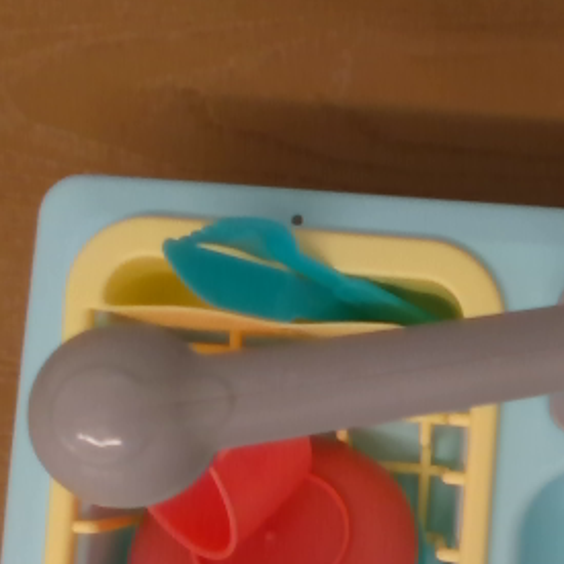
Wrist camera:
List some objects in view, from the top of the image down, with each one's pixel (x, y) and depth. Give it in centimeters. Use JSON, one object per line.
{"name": "teal plastic utensil", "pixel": [284, 284], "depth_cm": 40.0}
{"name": "red cup", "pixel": [243, 489], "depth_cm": 38.7}

